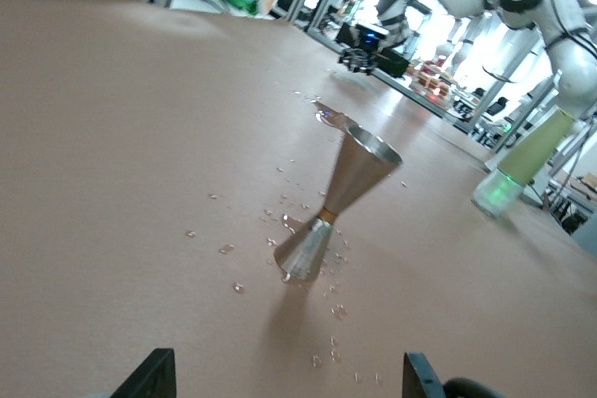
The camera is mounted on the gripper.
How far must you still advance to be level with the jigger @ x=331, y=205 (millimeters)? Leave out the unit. 126
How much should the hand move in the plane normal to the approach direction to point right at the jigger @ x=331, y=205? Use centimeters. 2.3 to the right / 6.5 up
